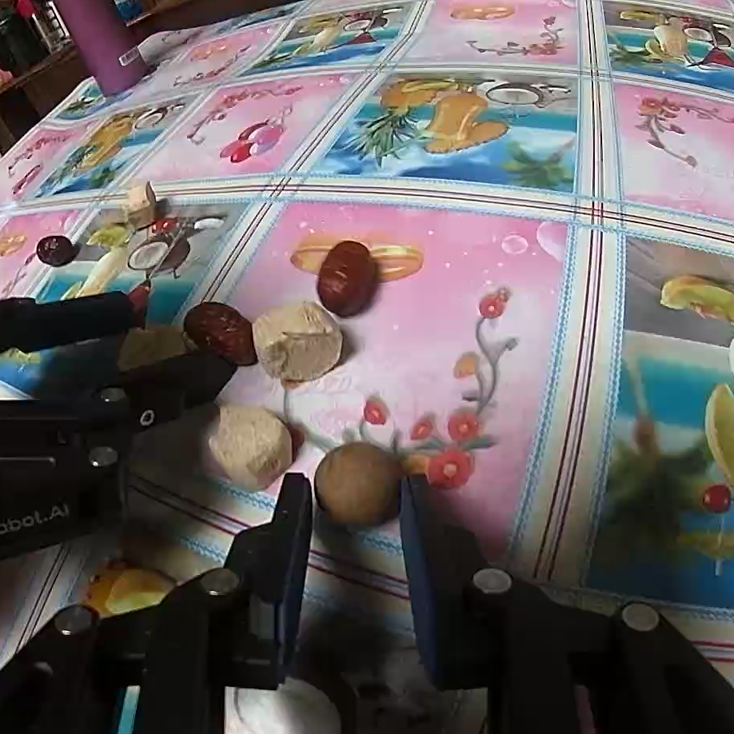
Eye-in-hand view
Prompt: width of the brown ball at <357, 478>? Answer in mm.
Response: 21

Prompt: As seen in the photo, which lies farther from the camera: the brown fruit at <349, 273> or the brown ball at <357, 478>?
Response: brown fruit

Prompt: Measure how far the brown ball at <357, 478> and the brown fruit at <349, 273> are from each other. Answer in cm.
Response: 7.4

